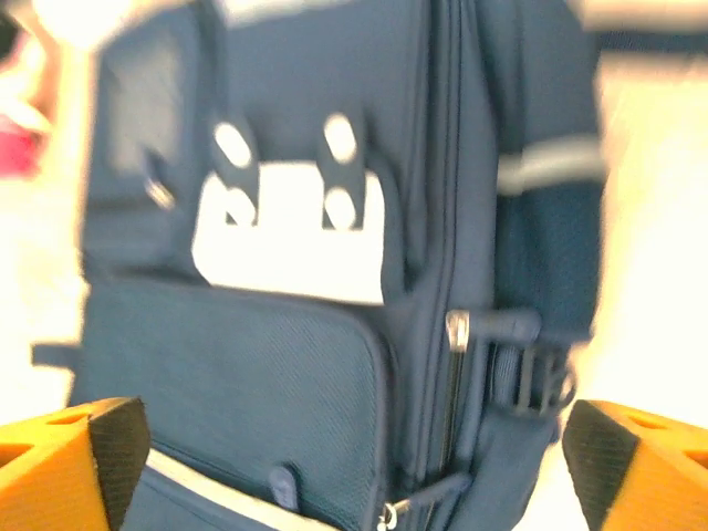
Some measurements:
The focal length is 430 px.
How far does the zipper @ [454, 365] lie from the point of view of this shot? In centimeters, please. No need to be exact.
19
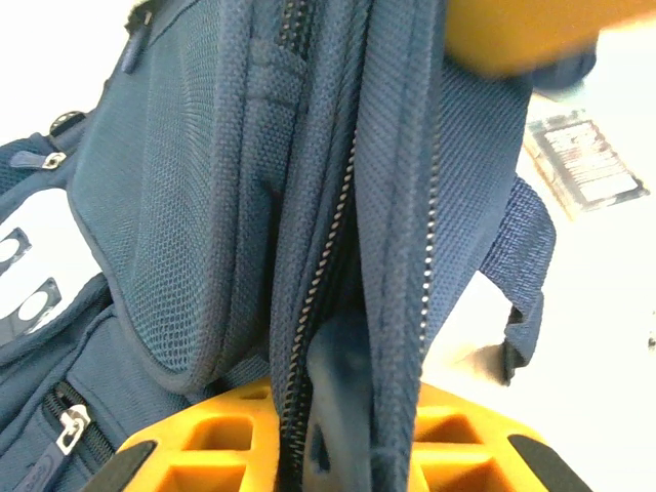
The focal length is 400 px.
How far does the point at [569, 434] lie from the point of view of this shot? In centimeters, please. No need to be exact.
21
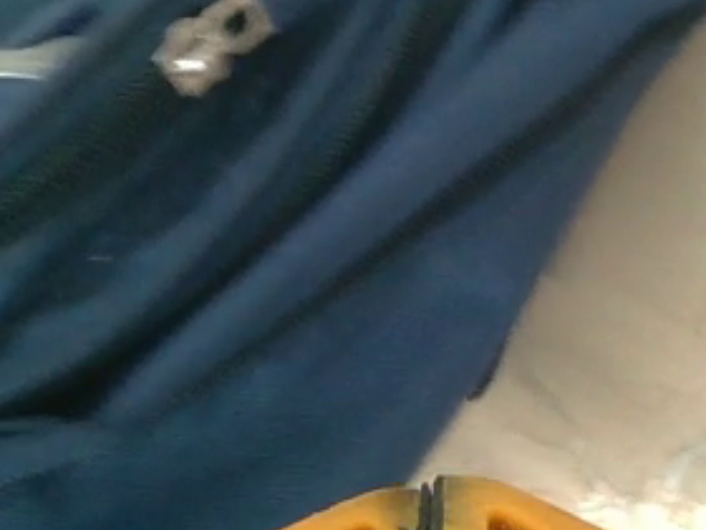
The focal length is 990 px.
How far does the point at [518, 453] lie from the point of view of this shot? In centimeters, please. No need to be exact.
31
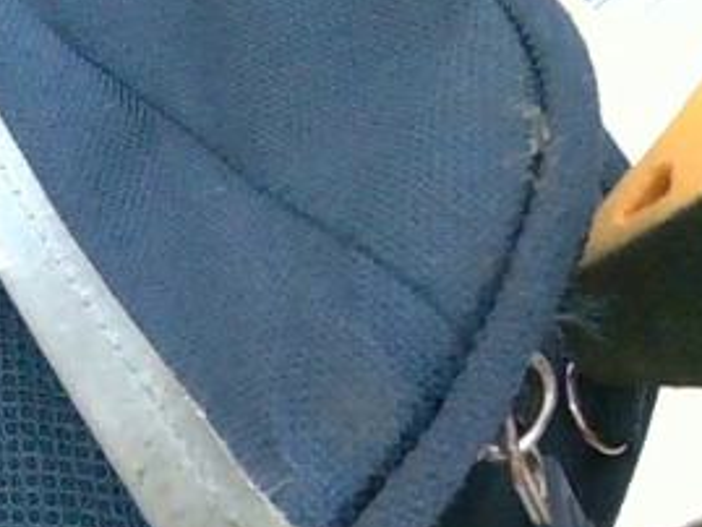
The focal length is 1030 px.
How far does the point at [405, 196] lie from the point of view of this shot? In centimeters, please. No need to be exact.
10
